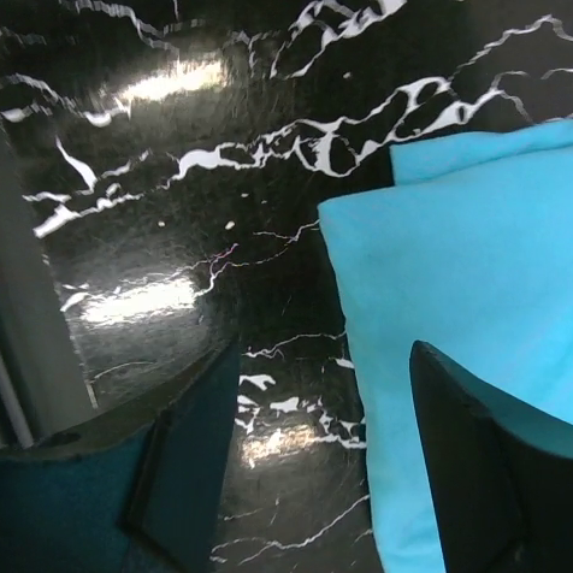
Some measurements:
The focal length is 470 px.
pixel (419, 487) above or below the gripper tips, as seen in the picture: Below.
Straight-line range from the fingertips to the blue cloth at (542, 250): 12.6 cm.
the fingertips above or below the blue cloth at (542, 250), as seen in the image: Below.
